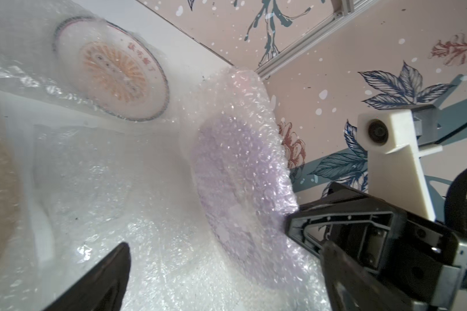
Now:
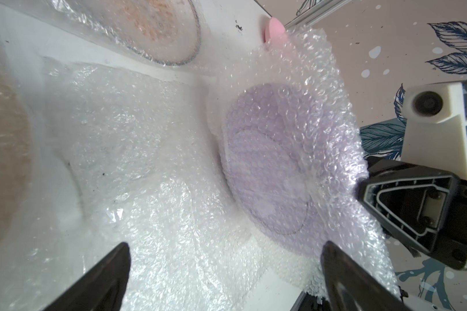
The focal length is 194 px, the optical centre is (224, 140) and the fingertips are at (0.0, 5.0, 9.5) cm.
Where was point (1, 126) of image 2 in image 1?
out of view
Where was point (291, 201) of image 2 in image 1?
[236, 230]
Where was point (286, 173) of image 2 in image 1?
[230, 202]
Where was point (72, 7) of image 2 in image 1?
[61, 90]
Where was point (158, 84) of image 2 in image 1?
[130, 139]
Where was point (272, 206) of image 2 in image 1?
[227, 232]
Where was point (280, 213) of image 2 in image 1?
[232, 240]
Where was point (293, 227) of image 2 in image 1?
[242, 256]
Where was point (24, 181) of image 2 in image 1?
[13, 226]
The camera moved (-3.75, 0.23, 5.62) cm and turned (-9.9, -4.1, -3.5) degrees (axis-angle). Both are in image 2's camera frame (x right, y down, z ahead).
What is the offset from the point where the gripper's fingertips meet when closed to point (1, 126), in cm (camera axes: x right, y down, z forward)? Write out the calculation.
In image 1: out of view, so can't triangulate
Depth ≈ 12.1 cm
Right of the camera = (x - centre x) * depth / focal length = (1 - 224) * 12.1 / 194 = -13.9 cm
Down from the camera = (y - centre y) * depth / focal length = (126 - 140) * 12.1 / 194 = -0.9 cm
From the fingertips = (right, down, depth) - fingertips = (-13.9, -0.9, 12.1) - (0.0, 5.0, 9.5) = (-13.9, -5.9, 2.6) cm
Between the fingers? no
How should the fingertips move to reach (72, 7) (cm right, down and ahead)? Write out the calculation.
In image 1: (61, 90)
Lens distortion: small, but non-square pixels can throw off triangulation
Depth ≈ 15.6 cm
Right of the camera ≈ -12.4 cm
Down from the camera ≈ -10.1 cm
From the fingertips = (right, down, depth) - fingertips = (-12.4, -10.1, 15.6) - (0.0, 5.0, 9.5) = (-12.4, -15.1, 6.1) cm
Between the fingers? no
